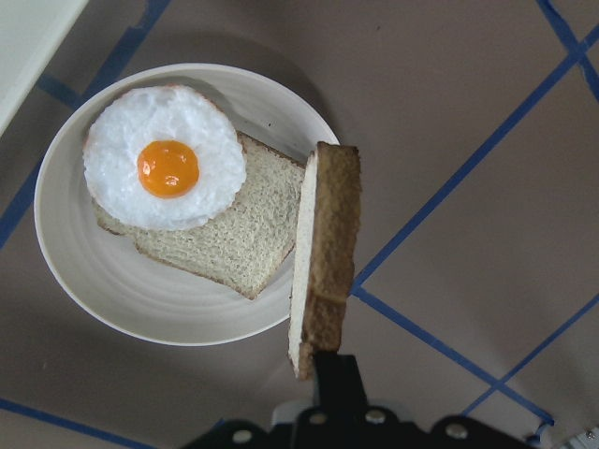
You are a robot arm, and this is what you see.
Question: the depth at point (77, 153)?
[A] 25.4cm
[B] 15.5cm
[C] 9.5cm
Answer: A

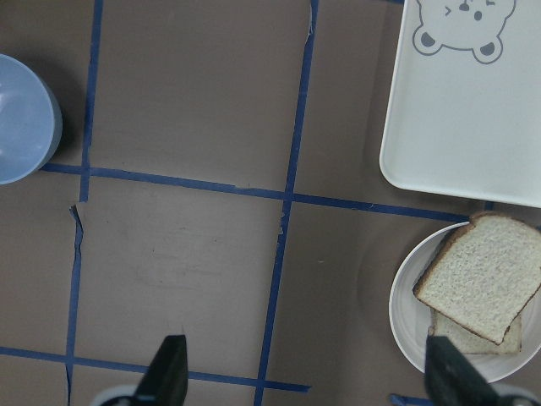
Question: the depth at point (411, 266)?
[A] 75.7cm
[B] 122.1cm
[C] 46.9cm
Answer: C

